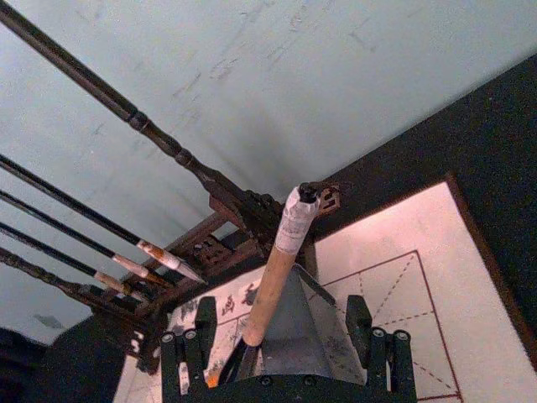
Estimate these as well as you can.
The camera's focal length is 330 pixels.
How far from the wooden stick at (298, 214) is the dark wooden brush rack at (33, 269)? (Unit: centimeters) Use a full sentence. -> A straight line from the dark wooden brush rack at (33, 269) to the wooden stick at (298, 214) would be 35 cm long.
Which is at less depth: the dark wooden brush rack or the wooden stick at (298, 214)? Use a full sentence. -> Of the two, the dark wooden brush rack and the wooden stick at (298, 214), the one nearest the camera is the wooden stick.
